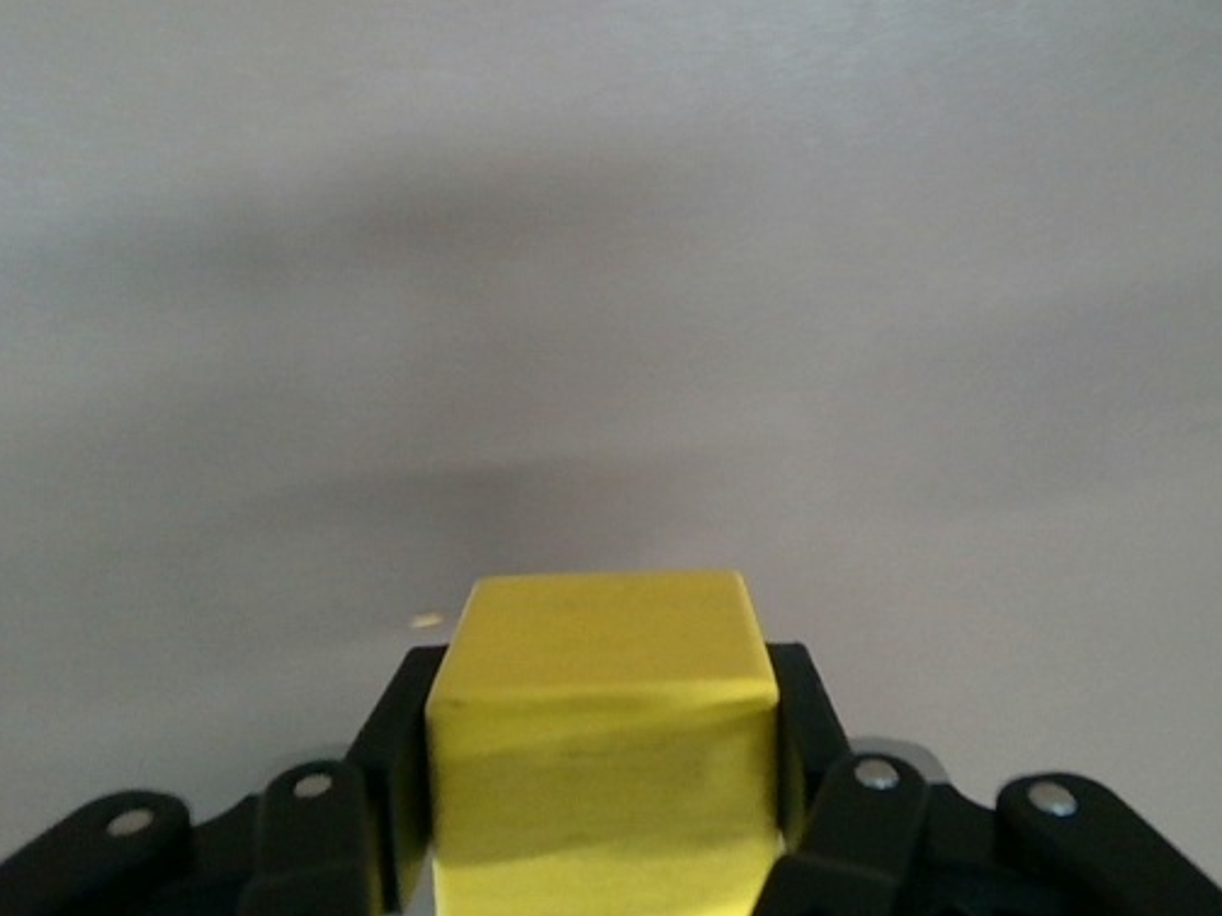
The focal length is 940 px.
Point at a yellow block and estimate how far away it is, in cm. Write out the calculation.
Pixel: (601, 747)
Opposite edges: (429, 755), (776, 746)
Apparent size = sqrt((776 - 429)**2 + (755 - 746)**2) = 347 px
Physical size ~ 4.7 cm
Depth = focal length * physical size / apparent size = 940 * 4.7 / 347 = 12.7 cm
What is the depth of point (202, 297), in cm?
27.1
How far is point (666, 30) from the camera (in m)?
0.256
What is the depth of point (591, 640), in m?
0.142
